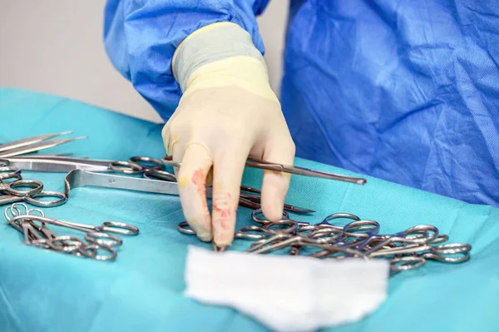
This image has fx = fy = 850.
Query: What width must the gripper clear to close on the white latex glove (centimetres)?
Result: 9.6
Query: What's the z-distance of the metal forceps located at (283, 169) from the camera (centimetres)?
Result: 63.5
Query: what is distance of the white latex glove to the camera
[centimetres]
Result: 63.7
